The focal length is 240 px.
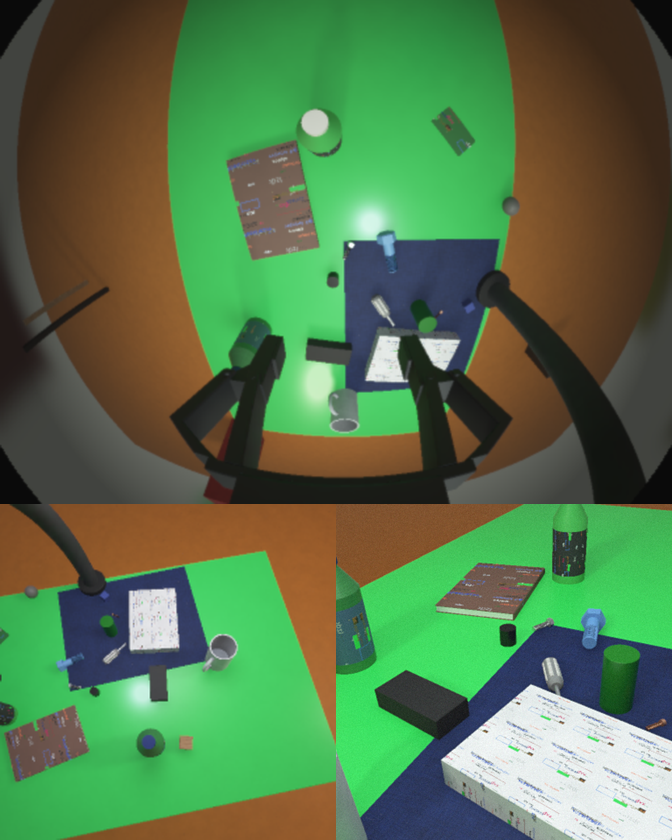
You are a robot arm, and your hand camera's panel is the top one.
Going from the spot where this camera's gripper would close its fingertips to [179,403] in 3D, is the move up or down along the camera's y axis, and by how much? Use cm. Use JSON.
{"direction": "down", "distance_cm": 145.5}

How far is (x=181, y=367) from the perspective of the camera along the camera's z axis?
1516 millimetres

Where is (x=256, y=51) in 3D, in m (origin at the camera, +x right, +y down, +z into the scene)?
(-0.153, -0.386, 0.334)

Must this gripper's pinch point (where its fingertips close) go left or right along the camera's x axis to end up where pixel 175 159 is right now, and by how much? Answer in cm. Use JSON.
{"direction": "left", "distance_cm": 34.1}

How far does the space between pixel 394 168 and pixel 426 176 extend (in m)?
0.062

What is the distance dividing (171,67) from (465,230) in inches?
63.82

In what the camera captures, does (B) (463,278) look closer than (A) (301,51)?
No

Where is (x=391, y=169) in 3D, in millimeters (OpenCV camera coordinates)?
(100, -147, 406)

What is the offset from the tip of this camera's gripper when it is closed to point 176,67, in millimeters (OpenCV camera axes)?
(-352, -463, 188)

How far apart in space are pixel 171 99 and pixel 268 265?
1.417 feet

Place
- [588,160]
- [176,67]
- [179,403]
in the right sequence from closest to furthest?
[176,67]
[588,160]
[179,403]

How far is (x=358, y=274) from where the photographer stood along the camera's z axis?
46.9cm

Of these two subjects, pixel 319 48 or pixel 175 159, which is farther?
pixel 175 159

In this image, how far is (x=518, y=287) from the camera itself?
1224 mm

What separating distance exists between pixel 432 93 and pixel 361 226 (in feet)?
0.959

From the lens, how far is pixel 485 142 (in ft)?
1.242

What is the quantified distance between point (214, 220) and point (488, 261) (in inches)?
23.09

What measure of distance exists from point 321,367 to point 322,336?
0.104 meters

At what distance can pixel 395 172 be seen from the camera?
40.7cm

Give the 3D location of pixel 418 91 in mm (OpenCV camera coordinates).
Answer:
(151, -295, 356)

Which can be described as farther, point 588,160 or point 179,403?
point 179,403

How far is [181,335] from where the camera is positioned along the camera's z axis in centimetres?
139.7

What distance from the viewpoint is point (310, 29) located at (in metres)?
0.319

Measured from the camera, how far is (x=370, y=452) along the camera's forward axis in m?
1.834

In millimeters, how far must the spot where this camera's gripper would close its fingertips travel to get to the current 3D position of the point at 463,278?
423

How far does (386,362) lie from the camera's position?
50.0 centimetres

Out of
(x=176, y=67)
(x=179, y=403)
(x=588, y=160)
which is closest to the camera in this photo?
(x=176, y=67)
